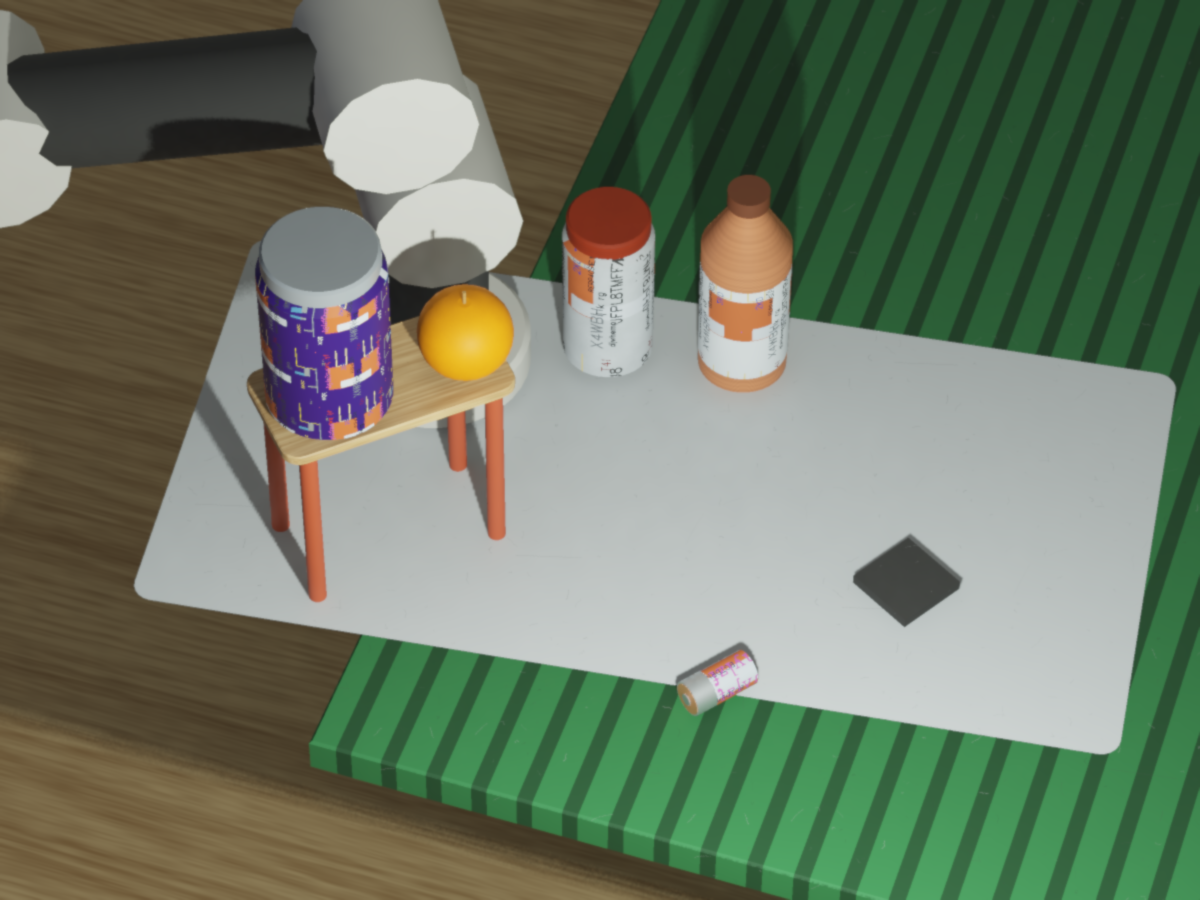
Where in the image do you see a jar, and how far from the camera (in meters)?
[324,323], 2.845 meters

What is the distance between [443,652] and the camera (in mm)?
3026

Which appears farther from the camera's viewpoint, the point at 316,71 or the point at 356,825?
the point at 356,825

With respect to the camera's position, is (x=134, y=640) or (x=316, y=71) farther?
(x=134, y=640)

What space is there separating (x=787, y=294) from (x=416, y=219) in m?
0.292

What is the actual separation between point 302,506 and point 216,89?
28.7 centimetres

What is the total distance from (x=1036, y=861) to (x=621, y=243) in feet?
1.727

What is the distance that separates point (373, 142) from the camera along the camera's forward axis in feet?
9.628

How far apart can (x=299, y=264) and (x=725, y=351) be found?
0.420m

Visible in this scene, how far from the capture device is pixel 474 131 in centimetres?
295.1

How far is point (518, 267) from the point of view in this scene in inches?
164.96

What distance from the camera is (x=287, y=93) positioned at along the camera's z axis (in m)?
2.952

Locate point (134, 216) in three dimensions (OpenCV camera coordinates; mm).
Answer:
(-447, -224, 4232)

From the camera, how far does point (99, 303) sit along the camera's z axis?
415.8 centimetres

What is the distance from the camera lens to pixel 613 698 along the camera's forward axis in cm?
300.1

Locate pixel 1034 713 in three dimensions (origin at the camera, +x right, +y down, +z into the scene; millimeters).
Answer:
(295, 179, 2994)

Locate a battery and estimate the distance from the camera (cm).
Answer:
[717, 682], 298.0 cm

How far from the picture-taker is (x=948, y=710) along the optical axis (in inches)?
117.92

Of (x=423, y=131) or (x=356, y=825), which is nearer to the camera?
(x=423, y=131)
